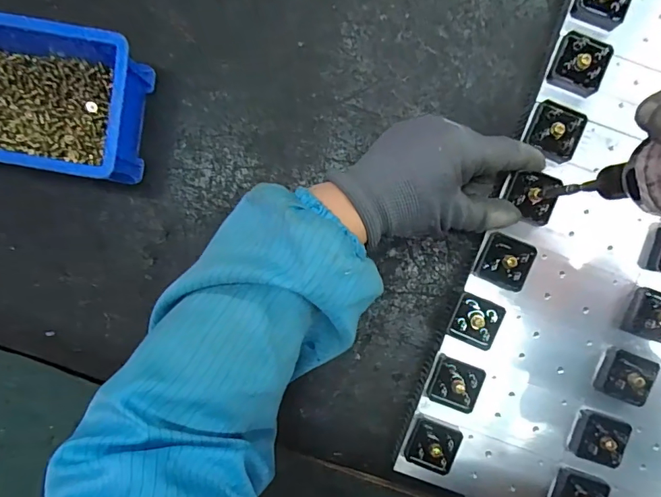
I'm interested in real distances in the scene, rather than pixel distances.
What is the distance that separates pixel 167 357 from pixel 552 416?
0.936 ft

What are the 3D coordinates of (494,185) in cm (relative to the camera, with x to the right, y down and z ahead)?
(12.4, -4.7, 33.9)

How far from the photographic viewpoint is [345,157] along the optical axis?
1.210 ft

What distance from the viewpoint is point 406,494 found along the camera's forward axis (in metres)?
0.372

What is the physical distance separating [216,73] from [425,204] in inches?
8.17

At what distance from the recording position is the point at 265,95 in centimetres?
37.4

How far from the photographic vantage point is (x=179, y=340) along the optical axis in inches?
10.03

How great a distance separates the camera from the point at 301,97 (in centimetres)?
37.0

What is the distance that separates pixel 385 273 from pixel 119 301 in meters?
0.225

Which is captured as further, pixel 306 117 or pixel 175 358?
pixel 306 117

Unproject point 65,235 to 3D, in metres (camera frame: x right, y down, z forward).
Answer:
(-0.216, -0.010, 0.380)

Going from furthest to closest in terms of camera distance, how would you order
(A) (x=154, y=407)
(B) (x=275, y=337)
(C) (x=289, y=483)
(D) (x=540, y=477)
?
(C) (x=289, y=483)
(D) (x=540, y=477)
(B) (x=275, y=337)
(A) (x=154, y=407)

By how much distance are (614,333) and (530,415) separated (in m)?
0.090

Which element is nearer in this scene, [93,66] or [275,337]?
[275,337]

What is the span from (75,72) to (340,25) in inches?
8.28

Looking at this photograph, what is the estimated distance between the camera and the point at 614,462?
32.0cm

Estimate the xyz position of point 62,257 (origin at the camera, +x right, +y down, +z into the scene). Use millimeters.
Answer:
(-221, 8, 383)

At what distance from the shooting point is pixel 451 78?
363 millimetres

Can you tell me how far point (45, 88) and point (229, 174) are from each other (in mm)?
159

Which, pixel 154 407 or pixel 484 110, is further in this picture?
pixel 484 110

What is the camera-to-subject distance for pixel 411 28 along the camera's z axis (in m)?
0.365

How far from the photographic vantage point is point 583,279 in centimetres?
33.6

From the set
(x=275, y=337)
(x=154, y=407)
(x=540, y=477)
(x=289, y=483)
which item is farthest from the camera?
(x=289, y=483)
